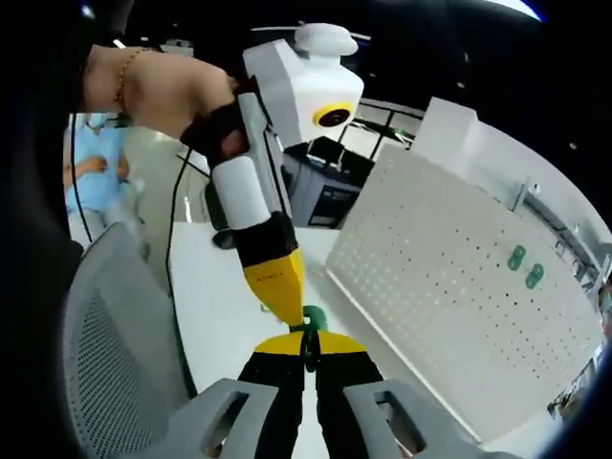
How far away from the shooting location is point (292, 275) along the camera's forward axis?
99 millimetres

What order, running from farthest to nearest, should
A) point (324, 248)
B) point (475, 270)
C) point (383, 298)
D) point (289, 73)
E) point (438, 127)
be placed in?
point (438, 127)
point (324, 248)
point (383, 298)
point (475, 270)
point (289, 73)

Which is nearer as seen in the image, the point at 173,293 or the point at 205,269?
the point at 173,293

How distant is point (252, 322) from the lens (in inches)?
12.76

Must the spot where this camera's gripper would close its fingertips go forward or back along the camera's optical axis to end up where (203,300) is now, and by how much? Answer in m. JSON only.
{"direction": "forward", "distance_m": 0.187}

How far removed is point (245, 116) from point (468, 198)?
373mm

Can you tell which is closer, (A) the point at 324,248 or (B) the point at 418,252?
(B) the point at 418,252

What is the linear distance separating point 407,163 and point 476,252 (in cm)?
23.1

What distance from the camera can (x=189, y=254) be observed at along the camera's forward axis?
39.4 cm

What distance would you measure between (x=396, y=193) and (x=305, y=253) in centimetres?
31.3

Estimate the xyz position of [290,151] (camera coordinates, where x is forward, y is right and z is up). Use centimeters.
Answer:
(283.4, -29.0, 127.8)

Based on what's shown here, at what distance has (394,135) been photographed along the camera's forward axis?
130.61 inches

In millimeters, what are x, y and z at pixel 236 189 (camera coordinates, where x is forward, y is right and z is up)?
(81, -31, 20)

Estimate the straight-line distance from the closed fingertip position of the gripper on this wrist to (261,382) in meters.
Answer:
0.07

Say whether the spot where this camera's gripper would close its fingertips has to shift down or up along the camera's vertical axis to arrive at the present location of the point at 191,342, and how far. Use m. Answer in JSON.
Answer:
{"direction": "down", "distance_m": 0.104}

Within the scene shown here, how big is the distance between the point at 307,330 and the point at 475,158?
3.05 m

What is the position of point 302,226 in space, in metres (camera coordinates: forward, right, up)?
(2.514, -0.087, 0.135)

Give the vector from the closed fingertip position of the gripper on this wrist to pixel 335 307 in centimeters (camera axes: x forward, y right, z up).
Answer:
(31.6, 4.7, -10.6)

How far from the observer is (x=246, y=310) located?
34.2cm

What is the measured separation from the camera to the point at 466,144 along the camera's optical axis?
182.4cm

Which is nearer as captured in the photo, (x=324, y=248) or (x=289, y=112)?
(x=289, y=112)

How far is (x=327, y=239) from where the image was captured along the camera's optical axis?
0.74 m

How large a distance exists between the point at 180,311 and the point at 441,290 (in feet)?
1.53

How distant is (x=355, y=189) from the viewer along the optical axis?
265.6 cm

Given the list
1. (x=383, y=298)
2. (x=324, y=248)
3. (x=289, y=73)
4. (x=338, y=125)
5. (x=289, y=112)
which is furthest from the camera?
(x=324, y=248)

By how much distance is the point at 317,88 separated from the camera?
87 millimetres

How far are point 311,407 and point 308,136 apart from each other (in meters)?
0.34
